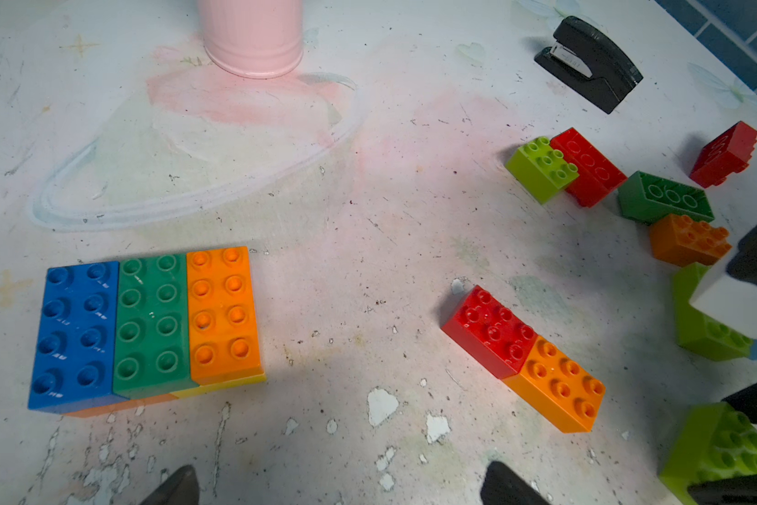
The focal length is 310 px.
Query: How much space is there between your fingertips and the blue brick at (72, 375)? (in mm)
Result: 126 mm.
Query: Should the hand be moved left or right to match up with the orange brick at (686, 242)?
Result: Right.
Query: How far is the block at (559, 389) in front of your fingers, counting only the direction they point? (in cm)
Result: 7.2 cm.
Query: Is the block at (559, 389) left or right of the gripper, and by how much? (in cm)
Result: Right: 12.6 cm.
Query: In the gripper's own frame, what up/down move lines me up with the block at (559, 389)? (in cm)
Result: Down: 3.9 cm.
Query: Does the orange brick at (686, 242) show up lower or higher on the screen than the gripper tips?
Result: Higher.
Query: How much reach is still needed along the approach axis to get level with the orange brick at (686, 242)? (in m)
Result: 0.173 m.
